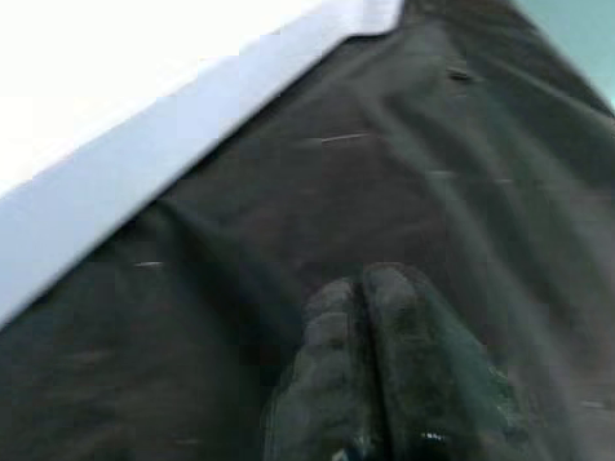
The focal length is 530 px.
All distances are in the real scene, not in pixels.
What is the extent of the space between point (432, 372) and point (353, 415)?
0.011m

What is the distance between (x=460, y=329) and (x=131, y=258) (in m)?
0.116

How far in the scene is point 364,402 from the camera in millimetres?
62

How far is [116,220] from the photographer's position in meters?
0.167

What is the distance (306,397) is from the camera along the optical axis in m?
0.064

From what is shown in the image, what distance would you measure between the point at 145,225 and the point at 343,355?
118 mm

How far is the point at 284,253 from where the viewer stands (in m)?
0.161

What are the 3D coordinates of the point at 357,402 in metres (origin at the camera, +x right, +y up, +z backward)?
(0.006, -0.020, -0.062)

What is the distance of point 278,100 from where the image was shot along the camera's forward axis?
0.241 m

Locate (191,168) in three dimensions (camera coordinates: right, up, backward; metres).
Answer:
(-0.042, 0.023, -0.193)

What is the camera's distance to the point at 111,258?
15.9 cm

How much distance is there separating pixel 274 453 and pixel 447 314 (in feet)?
0.098

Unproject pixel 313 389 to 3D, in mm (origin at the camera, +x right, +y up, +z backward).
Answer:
(1, -20, -64)

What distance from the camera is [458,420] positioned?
0.058 m

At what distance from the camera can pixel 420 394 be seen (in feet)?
0.201

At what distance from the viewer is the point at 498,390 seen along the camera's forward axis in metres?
0.064
